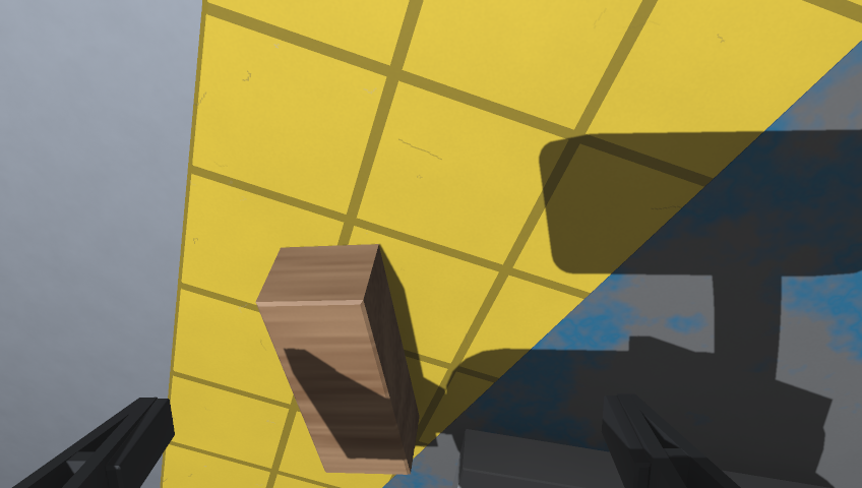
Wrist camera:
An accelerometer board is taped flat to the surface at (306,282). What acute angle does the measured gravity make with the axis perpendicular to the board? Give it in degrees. 90
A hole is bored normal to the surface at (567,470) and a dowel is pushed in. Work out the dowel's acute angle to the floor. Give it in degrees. 0
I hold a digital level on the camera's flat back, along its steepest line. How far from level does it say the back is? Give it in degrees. 39
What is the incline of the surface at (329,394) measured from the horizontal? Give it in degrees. 0
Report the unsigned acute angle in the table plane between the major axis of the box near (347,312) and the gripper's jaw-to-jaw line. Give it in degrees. 83
